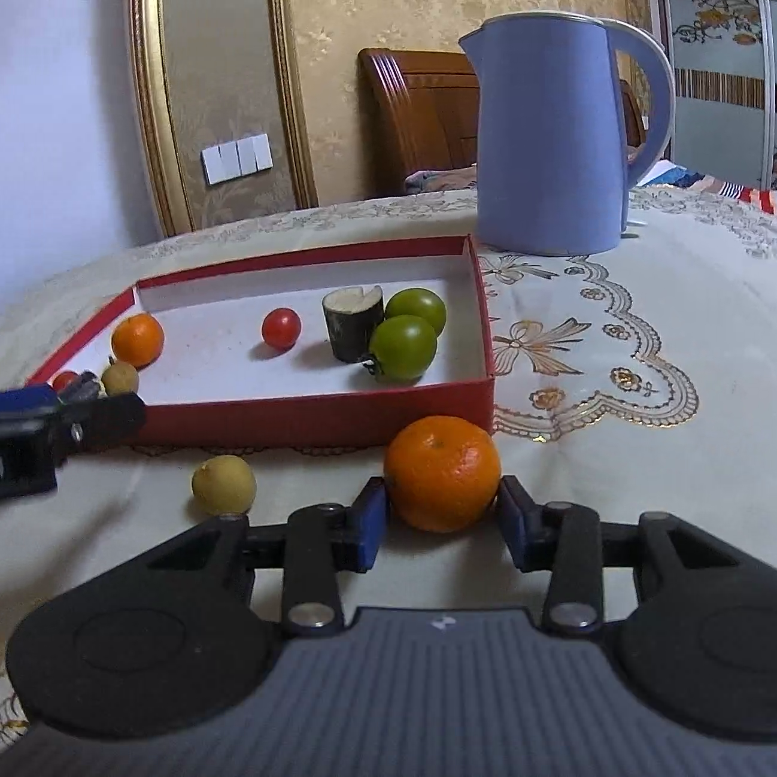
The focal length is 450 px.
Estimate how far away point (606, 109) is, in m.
0.33
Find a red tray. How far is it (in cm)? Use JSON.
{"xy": [312, 412], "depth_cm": 18.3}
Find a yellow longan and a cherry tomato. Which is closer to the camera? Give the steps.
Yellow longan: pixel (223, 484), depth ≈ 15.8 cm
Cherry tomato: pixel (282, 327), depth ≈ 26.3 cm
Depths: 15.8 < 26.3
Closer: yellow longan
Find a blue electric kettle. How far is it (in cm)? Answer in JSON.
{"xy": [551, 131], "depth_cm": 33.6}
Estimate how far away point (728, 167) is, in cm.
259.6
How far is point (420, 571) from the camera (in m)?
0.14
